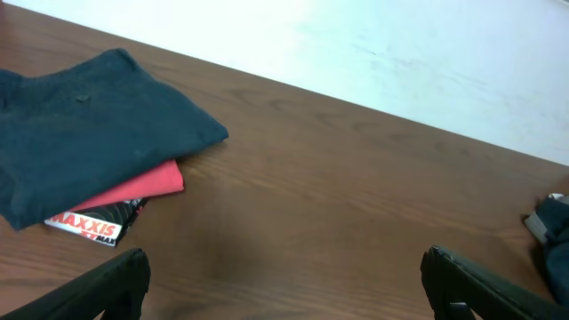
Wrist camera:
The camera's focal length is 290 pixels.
### Along the viewing direction, how far away is pixel <516, 55>?
roughly 0.66 m

### Need depth of pixel <441, 123> from the camera.
roughly 0.80 m

### How far is pixel <498, 40> from me, looking through this camera?
roughly 0.64 m

### Need depth of pixel <305, 260> from the camera.
roughly 0.42 m

